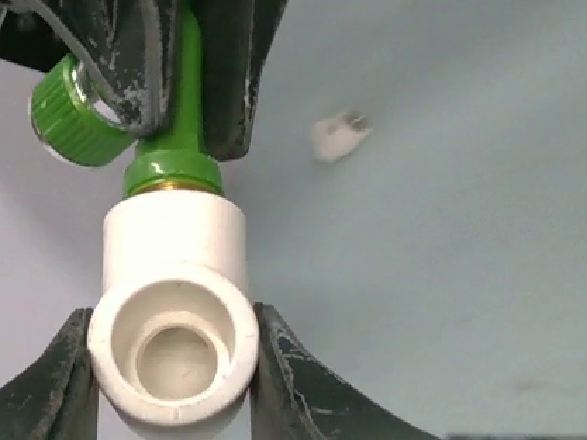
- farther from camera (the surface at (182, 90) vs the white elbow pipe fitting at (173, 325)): surface at (182, 90)
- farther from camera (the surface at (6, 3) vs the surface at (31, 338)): surface at (31, 338)
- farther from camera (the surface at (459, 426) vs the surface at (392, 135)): surface at (392, 135)
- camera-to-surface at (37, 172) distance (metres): 0.698
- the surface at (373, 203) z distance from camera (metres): 0.641
